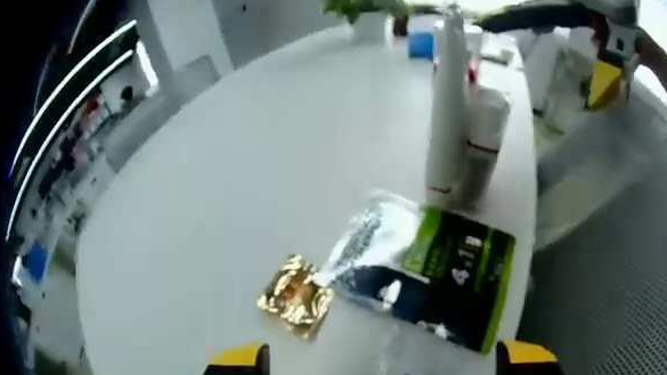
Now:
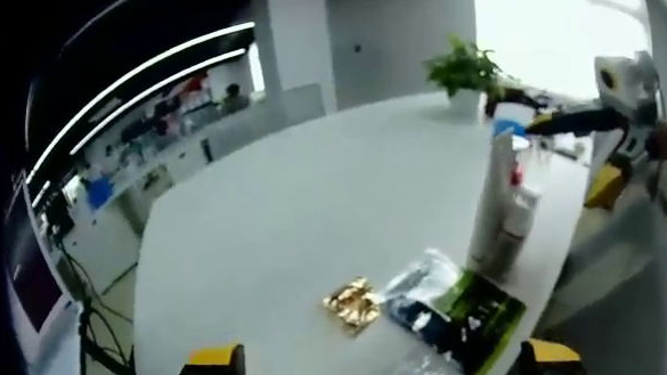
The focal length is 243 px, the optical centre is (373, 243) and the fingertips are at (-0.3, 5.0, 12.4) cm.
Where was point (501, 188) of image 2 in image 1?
[462, 87]
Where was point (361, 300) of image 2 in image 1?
[304, 287]
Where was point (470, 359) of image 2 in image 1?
[470, 326]
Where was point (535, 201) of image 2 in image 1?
[505, 99]
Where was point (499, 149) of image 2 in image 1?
[455, 35]
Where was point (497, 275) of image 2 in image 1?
[468, 206]
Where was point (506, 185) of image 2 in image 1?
[467, 83]
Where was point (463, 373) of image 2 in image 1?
[467, 346]
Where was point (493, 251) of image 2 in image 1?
[460, 175]
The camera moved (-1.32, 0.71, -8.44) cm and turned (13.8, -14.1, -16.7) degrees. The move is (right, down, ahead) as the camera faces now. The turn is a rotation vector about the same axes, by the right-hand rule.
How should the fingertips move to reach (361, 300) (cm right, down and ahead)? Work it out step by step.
Match in image 1: (304, 287)
Lens distortion: small
Corrected for the turn = (304, 287) rotated by (-13.8, 14.1, 16.7) degrees = (344, 333)
Disparity in y = 333 - 300 = 33 px
Pixels from centre = 333 - 243 = 90 px
Depth = (focal length × move down - pixels from centre × move ahead) / disparity = (243 × 0.71 - 90 × (-8.44)) / 33 = (172.53 - (-759.6)) / 33 = 932.13 / 33 = 28.2 cm
Right of the camera ≈ -1.5 cm
Down from the camera ≈ 6.9 cm
From the fingertips = (right, down, depth) - fingertips = (-1.5, 6.9, 28.2) - (-0.3, 5.0, 12.4) = (-1.2, 1.9, 15.8) cm
Between the fingers? no
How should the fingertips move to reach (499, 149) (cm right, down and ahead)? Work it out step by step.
Match in image 1: (455, 35)
Lens distortion: too large to triangulate
Estimated depth ≈ 17.7 cm
Right of the camera ≈ 10.9 cm
Down from the camera ≈ -8.0 cm
From the fingertips = (right, down, depth) - fingertips = (10.9, -8.0, 17.7) - (-0.3, 5.0, 12.4) = (11.2, -13.0, 5.3) cm
Between the fingers? no
